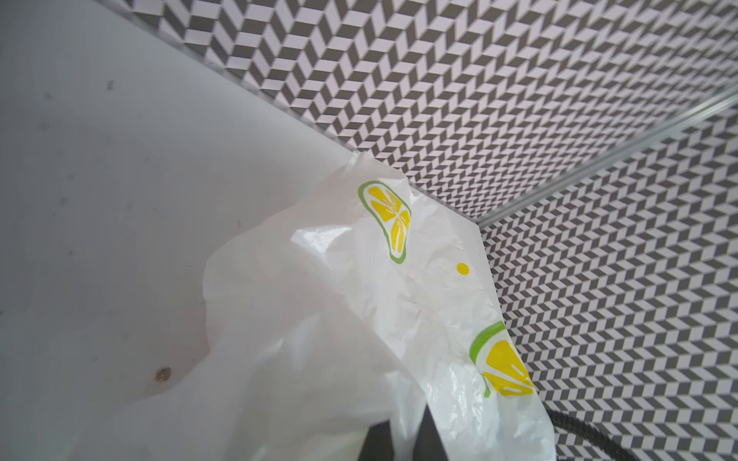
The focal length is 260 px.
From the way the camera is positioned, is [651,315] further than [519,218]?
No

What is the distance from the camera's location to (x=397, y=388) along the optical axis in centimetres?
8.8

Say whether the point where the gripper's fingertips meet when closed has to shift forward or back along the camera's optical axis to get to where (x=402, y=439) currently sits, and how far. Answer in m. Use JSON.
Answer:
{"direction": "back", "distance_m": 0.019}

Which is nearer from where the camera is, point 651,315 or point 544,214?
point 651,315

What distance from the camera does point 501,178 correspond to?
0.75 meters

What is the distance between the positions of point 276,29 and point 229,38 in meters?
0.07

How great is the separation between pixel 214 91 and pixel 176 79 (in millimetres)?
42

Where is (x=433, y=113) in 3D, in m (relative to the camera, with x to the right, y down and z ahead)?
(0.081, -0.253, 0.519)

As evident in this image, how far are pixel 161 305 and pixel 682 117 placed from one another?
1.06 m

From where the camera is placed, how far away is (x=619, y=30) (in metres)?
0.44

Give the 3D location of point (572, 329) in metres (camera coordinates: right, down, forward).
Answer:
(0.493, 0.207, 0.717)

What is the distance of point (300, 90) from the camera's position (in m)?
0.43

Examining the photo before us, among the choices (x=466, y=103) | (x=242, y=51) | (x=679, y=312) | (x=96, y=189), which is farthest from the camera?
(x=679, y=312)

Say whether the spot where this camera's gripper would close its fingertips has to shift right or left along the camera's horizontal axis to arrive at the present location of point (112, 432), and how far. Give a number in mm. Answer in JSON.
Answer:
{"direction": "left", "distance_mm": 215}

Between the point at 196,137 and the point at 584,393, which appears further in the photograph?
the point at 584,393

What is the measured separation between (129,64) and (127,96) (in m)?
0.04

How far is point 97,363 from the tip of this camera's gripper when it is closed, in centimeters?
26.0

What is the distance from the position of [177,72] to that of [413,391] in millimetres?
453

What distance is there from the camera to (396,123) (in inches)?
20.65

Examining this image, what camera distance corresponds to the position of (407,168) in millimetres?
645

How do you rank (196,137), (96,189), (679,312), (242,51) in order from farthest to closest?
(679,312)
(242,51)
(196,137)
(96,189)

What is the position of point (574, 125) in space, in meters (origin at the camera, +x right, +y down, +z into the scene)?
(0.424, -0.274, 0.612)

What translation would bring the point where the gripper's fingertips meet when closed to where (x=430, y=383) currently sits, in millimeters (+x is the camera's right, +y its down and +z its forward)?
(20, 15, 42)

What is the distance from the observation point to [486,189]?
0.78 m

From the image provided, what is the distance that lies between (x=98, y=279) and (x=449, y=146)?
1.957ft

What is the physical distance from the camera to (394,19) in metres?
0.37

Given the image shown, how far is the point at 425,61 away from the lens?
1.402 feet
